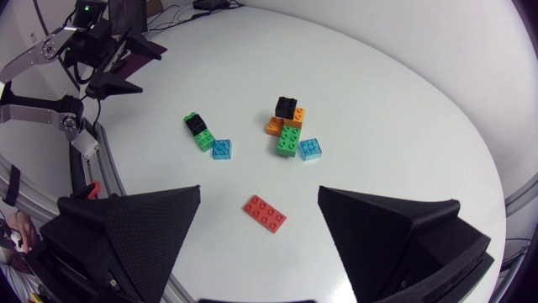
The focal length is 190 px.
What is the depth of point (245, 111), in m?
0.412
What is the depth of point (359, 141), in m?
0.352
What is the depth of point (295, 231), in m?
0.270
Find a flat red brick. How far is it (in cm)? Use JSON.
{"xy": [265, 213], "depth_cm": 28.0}
